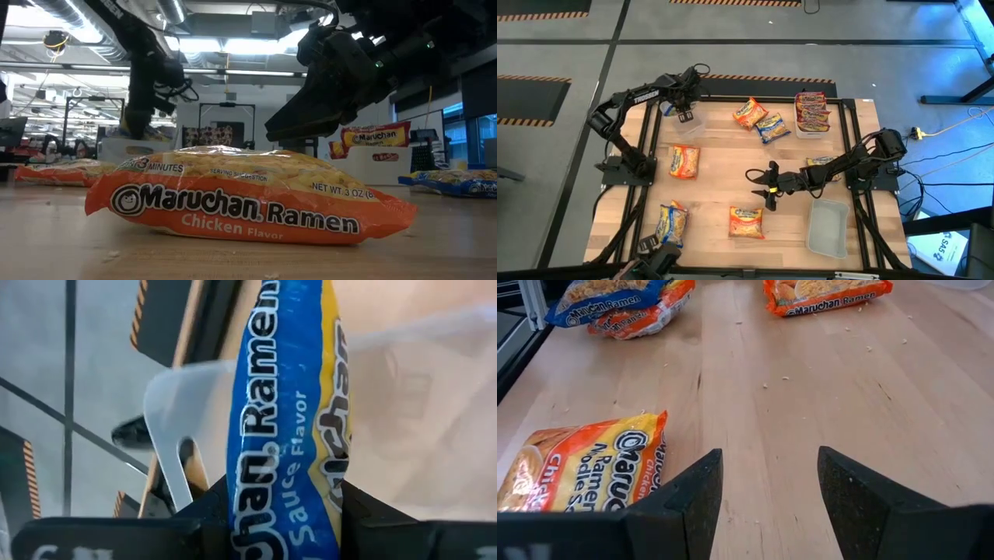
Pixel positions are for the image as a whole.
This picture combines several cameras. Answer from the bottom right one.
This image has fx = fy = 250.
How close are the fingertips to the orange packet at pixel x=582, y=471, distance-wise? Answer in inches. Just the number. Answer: 4.7
